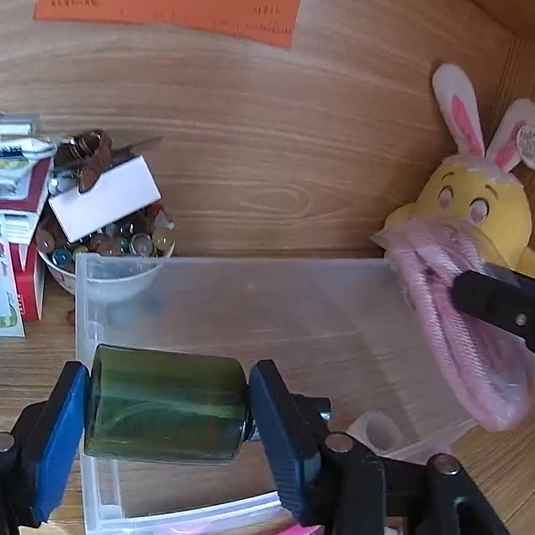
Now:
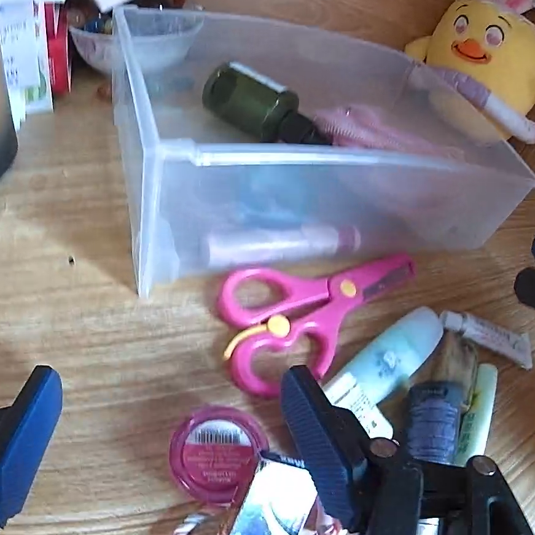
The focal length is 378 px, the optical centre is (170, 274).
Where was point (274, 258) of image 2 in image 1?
[213, 525]
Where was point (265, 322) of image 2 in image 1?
out of view
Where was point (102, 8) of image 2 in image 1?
[70, 239]
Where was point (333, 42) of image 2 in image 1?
[304, 271]
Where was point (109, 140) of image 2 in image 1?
hidden
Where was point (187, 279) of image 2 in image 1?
out of view
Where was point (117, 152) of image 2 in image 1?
hidden
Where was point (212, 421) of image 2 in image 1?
out of view
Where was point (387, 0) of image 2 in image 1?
[370, 174]
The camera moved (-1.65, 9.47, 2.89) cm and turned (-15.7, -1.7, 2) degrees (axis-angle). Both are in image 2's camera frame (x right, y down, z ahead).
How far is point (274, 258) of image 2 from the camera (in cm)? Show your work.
Match in image 1: (213, 525)
Lens distortion: too large to triangulate
Depth by eye ≈ 17.1 cm
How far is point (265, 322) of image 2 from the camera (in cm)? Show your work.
Match in image 1: out of view, so can't triangulate
Depth by eye ≈ 15.7 cm
